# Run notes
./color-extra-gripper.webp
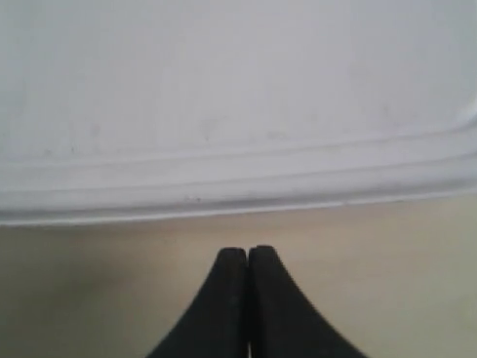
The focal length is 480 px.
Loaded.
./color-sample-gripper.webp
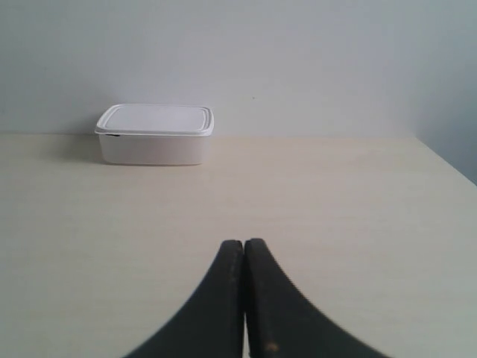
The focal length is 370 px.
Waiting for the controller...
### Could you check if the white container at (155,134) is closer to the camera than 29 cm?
no

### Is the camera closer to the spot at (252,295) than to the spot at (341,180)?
yes

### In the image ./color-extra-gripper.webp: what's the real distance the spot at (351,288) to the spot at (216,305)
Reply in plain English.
The straight-line distance between the spot at (351,288) and the spot at (216,305) is 9.1 cm.

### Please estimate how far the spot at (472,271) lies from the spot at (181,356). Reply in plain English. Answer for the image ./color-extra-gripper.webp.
Straight-line distance, the spot at (472,271) to the spot at (181,356): 12.2 cm.

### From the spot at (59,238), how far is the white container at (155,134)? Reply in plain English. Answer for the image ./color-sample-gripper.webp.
The estimated distance from the white container at (155,134) to the spot at (59,238) is 21.2 cm.

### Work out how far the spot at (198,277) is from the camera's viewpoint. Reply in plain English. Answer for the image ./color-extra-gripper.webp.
The range from the camera to the spot at (198,277) is 18.2 cm.

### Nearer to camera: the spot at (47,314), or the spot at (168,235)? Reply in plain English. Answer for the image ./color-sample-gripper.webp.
Of the spot at (47,314) and the spot at (168,235), the one in front from the camera's view is the spot at (47,314).

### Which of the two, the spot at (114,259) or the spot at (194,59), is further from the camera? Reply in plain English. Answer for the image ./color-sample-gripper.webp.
From the camera's viewpoint, the farther of the spot at (114,259) and the spot at (194,59) is the spot at (194,59).

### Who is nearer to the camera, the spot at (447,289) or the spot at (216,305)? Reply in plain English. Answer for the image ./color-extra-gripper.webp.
Between the spot at (447,289) and the spot at (216,305), the one that comes first in depth is the spot at (216,305).

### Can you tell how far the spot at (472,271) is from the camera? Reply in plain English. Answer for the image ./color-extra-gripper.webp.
Along the camera's viewing axis, the spot at (472,271) is 16.1 cm out.

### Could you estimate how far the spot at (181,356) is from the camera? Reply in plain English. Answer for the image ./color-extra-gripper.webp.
From the lens, the spot at (181,356) is about 7.4 cm away.

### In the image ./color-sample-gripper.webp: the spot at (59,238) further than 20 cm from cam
yes

